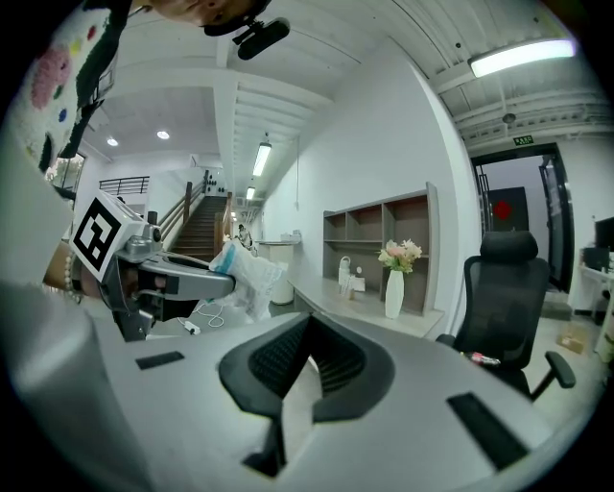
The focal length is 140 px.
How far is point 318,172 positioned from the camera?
162.6 cm

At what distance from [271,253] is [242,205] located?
12.519ft

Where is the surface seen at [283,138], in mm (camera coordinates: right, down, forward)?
(-505, -1900, 2300)

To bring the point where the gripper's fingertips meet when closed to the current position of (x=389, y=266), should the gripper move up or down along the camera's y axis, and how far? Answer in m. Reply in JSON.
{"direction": "down", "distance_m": 0.044}

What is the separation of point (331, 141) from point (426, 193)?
1.25 metres

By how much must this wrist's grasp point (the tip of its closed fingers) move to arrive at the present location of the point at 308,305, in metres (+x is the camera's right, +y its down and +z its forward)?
(-0.011, 0.361, 0.812)

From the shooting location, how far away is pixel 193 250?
9.587ft

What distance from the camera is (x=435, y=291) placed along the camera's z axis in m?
0.55

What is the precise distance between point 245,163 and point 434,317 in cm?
402.6

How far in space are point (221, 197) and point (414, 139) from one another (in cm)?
621.8

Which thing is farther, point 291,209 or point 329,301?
point 291,209

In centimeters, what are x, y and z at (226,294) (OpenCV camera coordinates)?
(-10.1, 6.2, 15.5)

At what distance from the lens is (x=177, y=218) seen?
3.21 metres

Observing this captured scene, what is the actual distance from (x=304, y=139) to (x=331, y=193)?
1.30 metres

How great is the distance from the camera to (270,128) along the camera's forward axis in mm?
2013

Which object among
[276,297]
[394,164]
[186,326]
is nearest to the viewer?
[394,164]

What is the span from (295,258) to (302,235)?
432 millimetres

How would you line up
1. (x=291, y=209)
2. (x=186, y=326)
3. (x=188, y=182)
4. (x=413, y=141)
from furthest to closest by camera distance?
(x=188, y=182) → (x=291, y=209) → (x=186, y=326) → (x=413, y=141)

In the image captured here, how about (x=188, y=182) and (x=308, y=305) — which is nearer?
(x=308, y=305)

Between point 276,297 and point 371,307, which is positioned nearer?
point 371,307

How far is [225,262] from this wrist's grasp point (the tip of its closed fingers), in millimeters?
112

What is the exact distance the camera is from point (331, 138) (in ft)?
4.47

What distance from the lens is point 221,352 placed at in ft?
0.15

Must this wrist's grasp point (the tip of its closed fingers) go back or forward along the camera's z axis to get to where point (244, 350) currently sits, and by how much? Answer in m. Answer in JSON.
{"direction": "back", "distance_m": 0.059}

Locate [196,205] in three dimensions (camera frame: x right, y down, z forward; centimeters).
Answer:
(-422.0, -138.1, 442.7)

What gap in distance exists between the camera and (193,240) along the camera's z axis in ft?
10.31

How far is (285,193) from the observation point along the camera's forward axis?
2699 millimetres
